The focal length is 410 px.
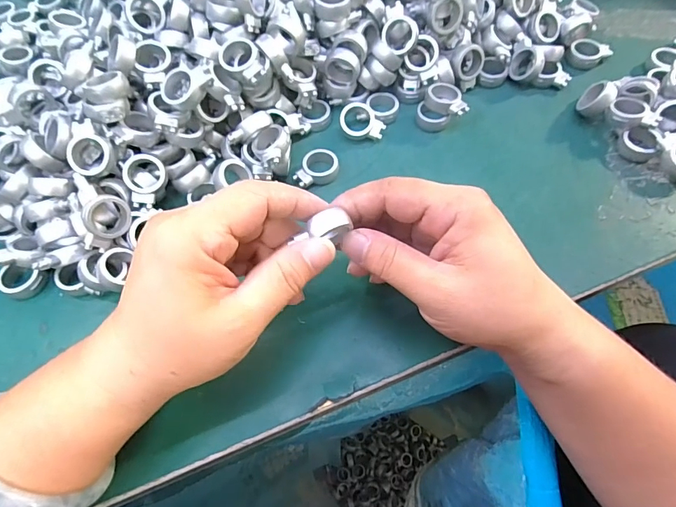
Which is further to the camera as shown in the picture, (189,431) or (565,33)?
(565,33)

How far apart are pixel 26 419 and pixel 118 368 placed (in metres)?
0.04

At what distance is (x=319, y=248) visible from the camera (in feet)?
0.61

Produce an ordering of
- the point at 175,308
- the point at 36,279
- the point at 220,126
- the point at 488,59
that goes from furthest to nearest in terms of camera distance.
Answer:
the point at 488,59 → the point at 220,126 → the point at 36,279 → the point at 175,308

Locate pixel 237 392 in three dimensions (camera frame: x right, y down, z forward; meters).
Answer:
(-0.057, 0.079, 0.233)

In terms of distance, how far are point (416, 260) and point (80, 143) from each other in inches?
8.57

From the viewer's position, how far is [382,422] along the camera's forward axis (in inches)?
33.30

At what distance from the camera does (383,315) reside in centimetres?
24.4

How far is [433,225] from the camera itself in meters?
0.19

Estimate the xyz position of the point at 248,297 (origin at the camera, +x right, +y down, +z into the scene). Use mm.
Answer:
(-38, 19, 172)

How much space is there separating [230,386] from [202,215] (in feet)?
0.38

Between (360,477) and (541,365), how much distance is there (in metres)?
0.69

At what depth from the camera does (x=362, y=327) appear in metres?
0.24

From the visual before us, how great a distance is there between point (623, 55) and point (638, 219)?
6.39 inches

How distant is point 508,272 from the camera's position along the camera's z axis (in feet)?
0.59

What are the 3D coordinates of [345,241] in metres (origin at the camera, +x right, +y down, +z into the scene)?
(0.004, -0.006, 0.205)

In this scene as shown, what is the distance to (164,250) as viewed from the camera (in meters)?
0.16

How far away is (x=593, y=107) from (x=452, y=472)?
35.7 centimetres

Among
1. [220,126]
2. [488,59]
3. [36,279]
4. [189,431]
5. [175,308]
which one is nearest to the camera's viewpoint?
[175,308]

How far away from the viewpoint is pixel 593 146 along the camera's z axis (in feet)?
0.97

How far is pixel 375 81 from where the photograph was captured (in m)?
0.32

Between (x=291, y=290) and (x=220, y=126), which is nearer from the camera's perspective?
(x=291, y=290)

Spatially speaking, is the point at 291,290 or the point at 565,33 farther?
the point at 565,33
